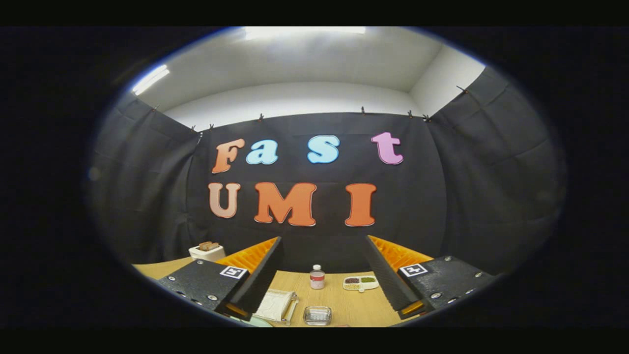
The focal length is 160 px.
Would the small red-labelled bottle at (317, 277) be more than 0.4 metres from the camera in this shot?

yes

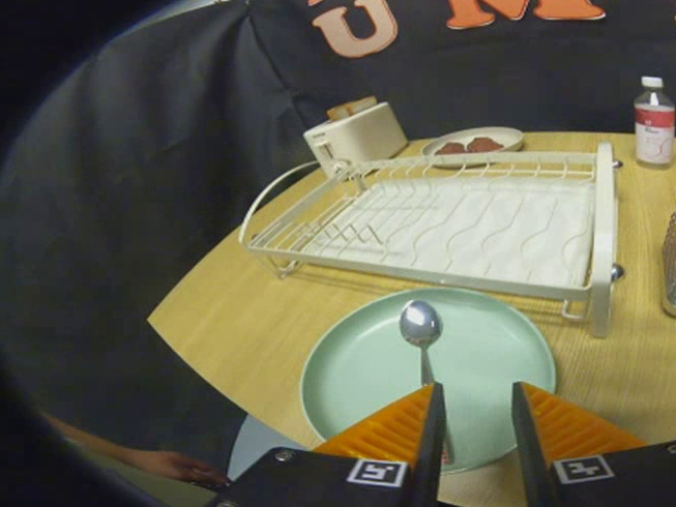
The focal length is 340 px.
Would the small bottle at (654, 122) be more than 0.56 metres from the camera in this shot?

no

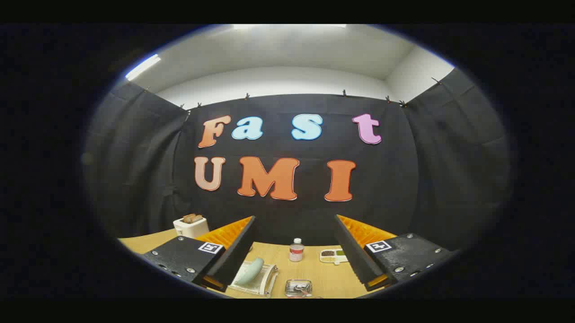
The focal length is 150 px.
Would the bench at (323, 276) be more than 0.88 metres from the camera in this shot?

no

